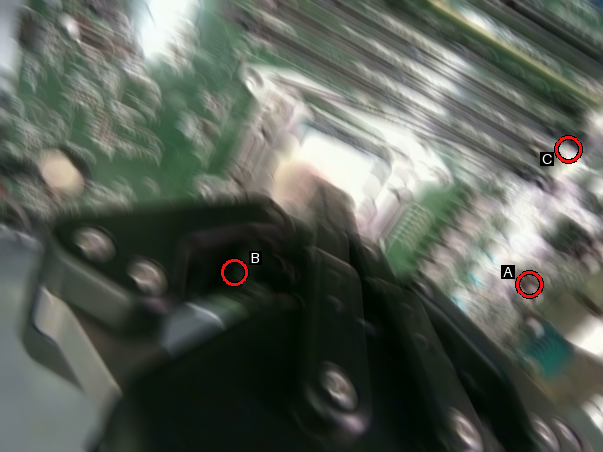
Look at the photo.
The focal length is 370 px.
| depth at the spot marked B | 0.11 meters |
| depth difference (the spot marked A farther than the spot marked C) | 0.03 meters |
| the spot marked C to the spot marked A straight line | 0.07 meters |
